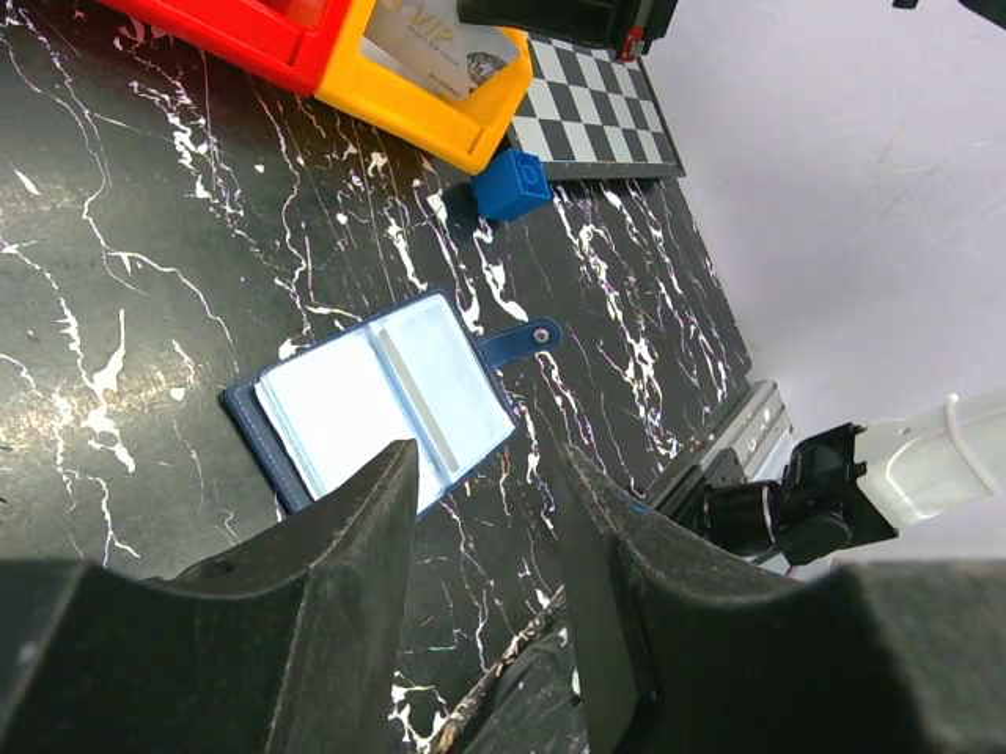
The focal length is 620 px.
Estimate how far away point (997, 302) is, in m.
0.598
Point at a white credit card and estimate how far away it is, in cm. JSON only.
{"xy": [451, 55], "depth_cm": 35.2}
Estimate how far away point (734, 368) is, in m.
0.698
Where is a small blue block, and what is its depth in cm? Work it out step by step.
Position in the image: (511, 187)
Opposite edges: (477, 201), (543, 168)
Span in the image = sqrt((543 - 477)^2 + (201 - 168)^2) = 74 px
Actual span ≈ 5.1 cm
Distance from the camera = focal length * actual span / span in the image = 620 * 5.1 / 74 = 42.7 cm
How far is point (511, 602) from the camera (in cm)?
35.5
